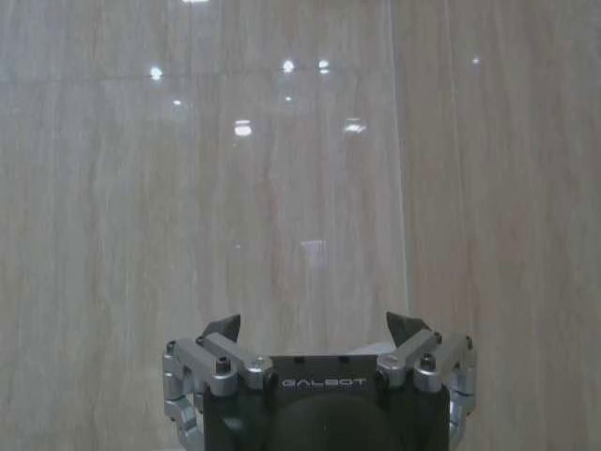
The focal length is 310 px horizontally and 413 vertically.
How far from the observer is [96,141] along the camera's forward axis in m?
0.687

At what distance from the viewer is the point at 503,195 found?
1.106 feet

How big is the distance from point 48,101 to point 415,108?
32.31 inches

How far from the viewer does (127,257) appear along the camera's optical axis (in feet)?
2.120

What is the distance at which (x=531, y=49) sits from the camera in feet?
0.969

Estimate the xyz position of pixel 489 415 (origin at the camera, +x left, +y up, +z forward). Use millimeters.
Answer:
(-225, -172, 370)

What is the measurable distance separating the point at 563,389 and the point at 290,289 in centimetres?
44.5

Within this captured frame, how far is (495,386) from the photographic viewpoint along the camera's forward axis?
1.168ft

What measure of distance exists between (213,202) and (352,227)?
0.988 ft

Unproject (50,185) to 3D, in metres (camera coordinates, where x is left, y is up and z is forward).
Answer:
(0.574, 0.072, 0.675)

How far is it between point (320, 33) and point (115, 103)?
49.1 cm

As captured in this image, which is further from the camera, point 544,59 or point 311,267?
point 311,267

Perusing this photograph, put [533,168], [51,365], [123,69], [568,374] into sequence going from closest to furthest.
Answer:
1. [568,374]
2. [533,168]
3. [51,365]
4. [123,69]

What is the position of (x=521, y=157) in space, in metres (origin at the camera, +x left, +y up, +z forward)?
(-0.221, 0.055, 0.311)

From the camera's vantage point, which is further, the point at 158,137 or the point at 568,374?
the point at 158,137

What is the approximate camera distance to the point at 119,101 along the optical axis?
69.9 centimetres

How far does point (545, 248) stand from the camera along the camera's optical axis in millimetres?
282

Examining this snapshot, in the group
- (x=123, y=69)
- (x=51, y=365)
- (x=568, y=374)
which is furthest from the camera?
(x=123, y=69)

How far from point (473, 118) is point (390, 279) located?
0.980 feet

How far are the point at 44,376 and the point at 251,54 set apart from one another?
67.4cm

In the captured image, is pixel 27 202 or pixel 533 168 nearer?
pixel 533 168

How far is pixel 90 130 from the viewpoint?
2.269 feet

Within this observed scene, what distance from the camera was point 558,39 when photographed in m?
0.267
